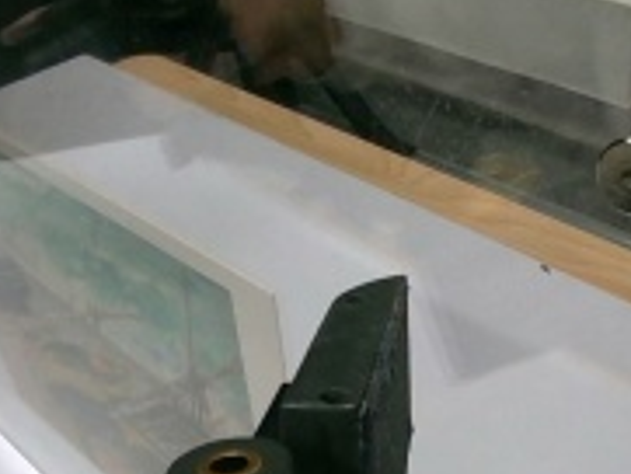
Query: depth of the spot at (322, 447)
Roughly is fine.
Result: 7 cm.
Query: Camera distance of the spot at (308, 437)? Roughly is fine.
Result: 7 cm.
Query: Range to the spot at (26, 451)? Roughly is fine.
Result: 35 cm.
Query: Work out how far the spot at (360, 461) is from the camera's viewpoint. Roughly is fine.
Result: 7 cm.
Query: From the camera, how far is the spot at (312, 451)? Roughly is fine.
Result: 7 cm.
Query: Let me check the distance from the spot at (26, 451) to the spot at (312, 451). Roughly is fine.
Result: 30 cm.
